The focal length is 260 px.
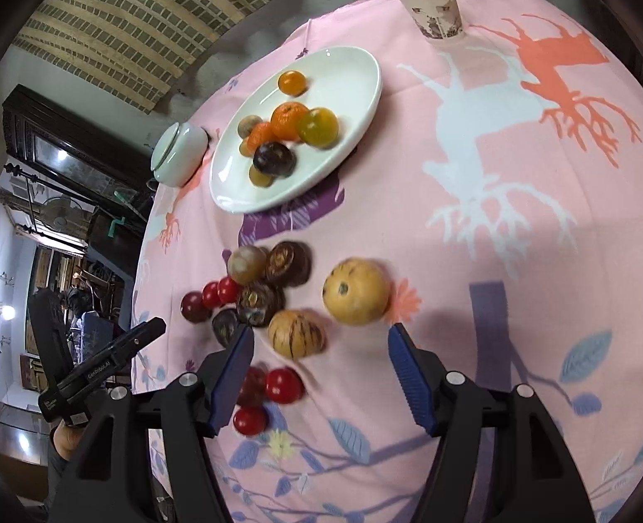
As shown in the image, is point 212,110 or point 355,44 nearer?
point 355,44

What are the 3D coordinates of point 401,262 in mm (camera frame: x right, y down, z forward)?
(57, 1, 176)

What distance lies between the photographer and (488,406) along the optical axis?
6.0 cm

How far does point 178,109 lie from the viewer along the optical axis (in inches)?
38.05

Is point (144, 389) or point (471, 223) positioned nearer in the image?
point (471, 223)

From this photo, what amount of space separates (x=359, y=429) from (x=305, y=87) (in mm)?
393

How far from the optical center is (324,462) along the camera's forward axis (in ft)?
0.536

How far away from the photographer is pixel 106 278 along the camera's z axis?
251.3cm

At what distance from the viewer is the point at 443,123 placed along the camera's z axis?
17.6cm

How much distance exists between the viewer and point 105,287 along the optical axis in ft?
8.071

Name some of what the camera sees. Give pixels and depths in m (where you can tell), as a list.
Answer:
- paper cup (436, 14)
- pale green lidded jar (178, 151): 0.391 m
- dark purple fruit (273, 158): 0.235 m
- white plate (350, 112): 0.234 m

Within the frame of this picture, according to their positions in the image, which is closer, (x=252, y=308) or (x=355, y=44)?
(x=252, y=308)

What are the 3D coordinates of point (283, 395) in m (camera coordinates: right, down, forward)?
(-0.030, 0.104, 0.179)

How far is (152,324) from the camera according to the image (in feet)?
0.668

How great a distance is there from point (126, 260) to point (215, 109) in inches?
68.12

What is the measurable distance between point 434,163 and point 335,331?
0.153 metres

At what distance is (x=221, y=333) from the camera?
242 mm

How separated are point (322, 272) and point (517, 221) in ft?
0.513
